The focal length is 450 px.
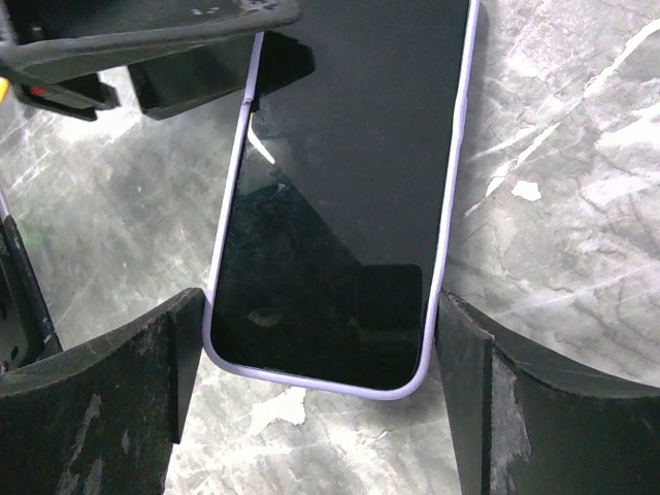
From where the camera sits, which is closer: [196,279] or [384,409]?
[384,409]

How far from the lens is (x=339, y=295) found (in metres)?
0.140

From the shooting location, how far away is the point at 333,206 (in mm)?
144

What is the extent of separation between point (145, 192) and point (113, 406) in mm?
191

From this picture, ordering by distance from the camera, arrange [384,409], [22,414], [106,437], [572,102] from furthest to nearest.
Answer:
[384,409] → [572,102] → [106,437] → [22,414]

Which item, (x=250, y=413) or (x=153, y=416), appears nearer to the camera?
(x=153, y=416)

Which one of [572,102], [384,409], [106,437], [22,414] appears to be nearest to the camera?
[22,414]

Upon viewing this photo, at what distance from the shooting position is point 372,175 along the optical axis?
0.469ft

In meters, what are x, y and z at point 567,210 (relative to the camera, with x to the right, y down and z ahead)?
(0.074, -0.011, 0.138)

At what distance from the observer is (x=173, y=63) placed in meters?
0.197

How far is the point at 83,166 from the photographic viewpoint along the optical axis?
0.295 m

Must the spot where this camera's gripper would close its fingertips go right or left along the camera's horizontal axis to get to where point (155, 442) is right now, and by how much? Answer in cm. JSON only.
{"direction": "left", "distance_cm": 3.8}

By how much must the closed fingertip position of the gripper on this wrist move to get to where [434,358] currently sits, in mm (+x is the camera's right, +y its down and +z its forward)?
(39, 21, 6)

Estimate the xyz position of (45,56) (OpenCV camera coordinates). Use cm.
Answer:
(-7.6, -5.1, 12.0)

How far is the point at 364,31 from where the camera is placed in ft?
0.493

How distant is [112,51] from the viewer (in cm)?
12.7

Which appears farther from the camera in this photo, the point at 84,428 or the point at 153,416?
the point at 153,416

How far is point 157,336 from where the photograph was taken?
107 millimetres

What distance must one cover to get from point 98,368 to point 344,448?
0.380ft

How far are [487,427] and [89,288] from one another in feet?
0.850

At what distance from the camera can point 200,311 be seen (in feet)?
0.459

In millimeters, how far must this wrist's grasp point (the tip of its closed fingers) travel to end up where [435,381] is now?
49

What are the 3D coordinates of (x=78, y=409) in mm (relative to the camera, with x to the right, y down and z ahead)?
(-42, 27, 75)

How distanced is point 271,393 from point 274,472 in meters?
0.033

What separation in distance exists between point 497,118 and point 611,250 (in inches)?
2.23

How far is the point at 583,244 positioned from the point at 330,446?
0.118 metres

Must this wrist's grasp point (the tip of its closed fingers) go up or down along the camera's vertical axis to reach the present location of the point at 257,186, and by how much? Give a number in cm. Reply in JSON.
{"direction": "up", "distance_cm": 3.8}
